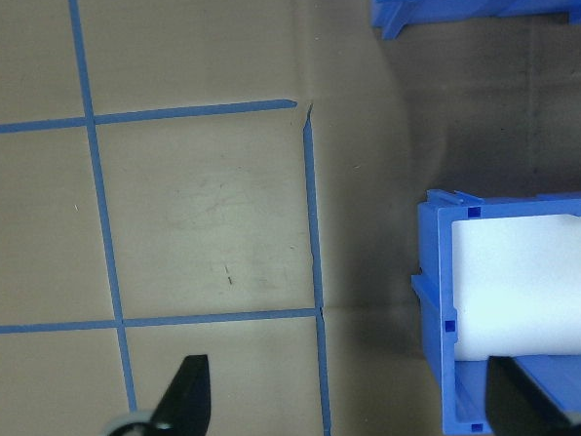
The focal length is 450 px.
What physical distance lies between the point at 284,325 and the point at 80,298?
9.68 inches

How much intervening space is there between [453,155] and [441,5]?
153 mm

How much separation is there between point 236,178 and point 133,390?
0.965ft

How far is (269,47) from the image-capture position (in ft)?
1.586

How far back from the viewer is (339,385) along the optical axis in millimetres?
539

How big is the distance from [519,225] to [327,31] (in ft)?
0.950

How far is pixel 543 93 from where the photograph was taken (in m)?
0.469

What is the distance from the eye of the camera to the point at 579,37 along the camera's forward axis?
1.503 ft

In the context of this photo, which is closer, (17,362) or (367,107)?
(367,107)

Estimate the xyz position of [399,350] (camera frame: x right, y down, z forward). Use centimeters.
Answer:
(12.8, 15.6, 52.6)

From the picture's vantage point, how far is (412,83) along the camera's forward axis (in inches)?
18.82

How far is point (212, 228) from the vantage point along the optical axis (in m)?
0.520

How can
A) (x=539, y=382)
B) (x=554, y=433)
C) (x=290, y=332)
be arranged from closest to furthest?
(x=554, y=433) < (x=539, y=382) < (x=290, y=332)

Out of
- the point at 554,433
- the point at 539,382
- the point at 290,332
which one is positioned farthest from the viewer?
the point at 290,332

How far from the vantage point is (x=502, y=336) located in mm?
495

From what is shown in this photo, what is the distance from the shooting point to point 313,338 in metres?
0.532

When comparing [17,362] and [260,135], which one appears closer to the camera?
[260,135]

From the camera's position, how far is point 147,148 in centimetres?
51.1

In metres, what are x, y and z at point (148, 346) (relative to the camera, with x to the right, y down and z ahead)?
(-0.171, 0.156, 0.549)

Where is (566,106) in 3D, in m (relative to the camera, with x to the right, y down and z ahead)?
(0.292, -0.118, 0.470)

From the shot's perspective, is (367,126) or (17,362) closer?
(367,126)

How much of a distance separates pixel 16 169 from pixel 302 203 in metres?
0.332

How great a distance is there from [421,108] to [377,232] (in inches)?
5.61
